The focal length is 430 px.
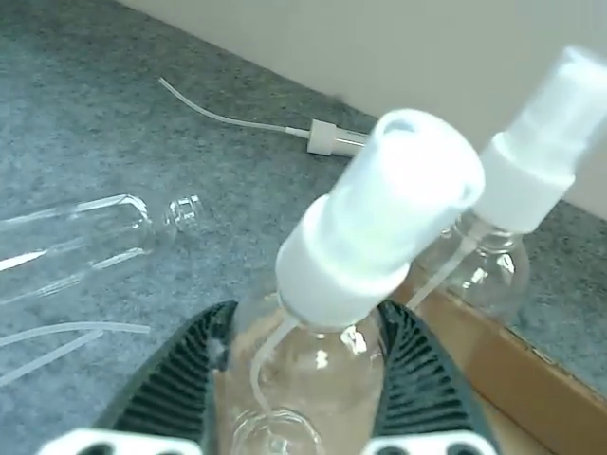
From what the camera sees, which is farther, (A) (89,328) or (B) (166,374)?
(A) (89,328)

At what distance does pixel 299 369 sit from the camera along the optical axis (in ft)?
0.319

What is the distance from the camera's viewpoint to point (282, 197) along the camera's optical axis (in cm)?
26.5

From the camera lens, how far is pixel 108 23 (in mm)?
388

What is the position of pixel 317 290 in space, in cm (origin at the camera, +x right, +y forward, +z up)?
(0.0, 8.4, -1.2)

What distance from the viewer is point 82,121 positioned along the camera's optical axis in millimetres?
288

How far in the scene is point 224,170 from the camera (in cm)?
27.6

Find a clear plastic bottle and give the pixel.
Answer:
(303, 380)

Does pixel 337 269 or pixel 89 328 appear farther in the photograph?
pixel 89 328

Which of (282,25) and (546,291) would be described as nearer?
(546,291)

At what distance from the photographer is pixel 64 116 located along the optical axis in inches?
11.43

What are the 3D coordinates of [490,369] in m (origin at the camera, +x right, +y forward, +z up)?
(0.074, 0.181, -0.059)

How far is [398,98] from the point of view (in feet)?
1.075

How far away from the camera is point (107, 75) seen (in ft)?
1.085

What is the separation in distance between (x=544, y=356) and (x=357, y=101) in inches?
9.59

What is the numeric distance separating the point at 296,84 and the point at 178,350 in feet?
1.011

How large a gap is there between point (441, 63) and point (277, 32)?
0.138m

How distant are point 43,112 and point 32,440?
22.0 cm
